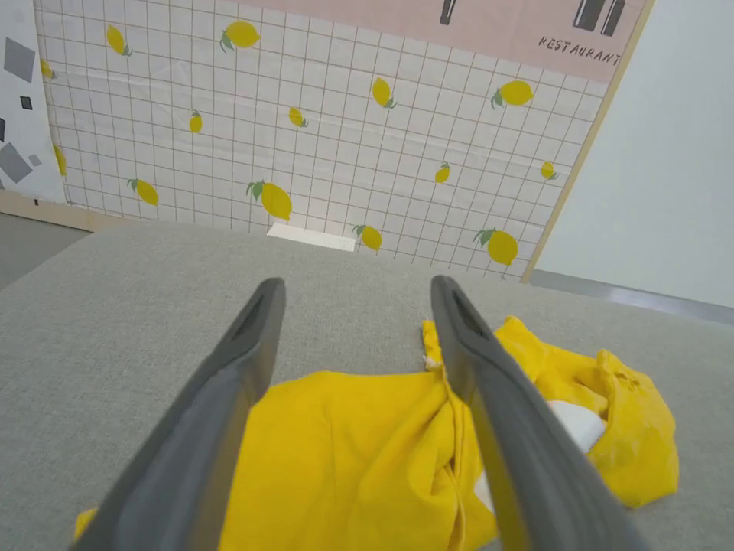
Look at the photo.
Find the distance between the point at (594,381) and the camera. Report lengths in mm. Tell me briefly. 283 mm, roughly.
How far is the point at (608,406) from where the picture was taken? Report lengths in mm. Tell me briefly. It's 250 mm away.
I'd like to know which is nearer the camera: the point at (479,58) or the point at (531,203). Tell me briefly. The point at (479,58) is in front.
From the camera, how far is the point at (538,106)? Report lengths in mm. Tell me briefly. Somewhere near 805 mm.
